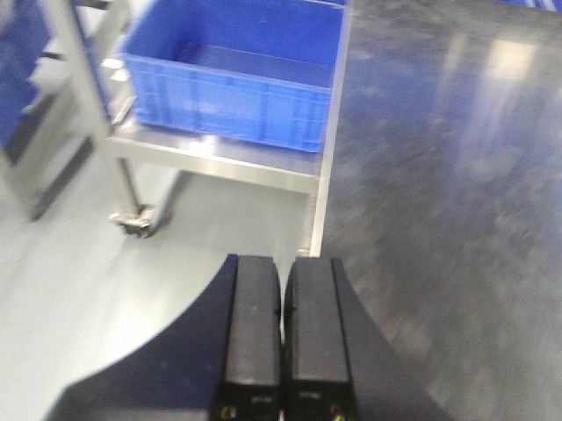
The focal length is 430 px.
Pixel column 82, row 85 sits thirty inches from the camera.
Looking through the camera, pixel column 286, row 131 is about thirty-four inches away.
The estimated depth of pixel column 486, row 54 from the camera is eighteen inches.
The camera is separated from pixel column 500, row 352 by ten inches.
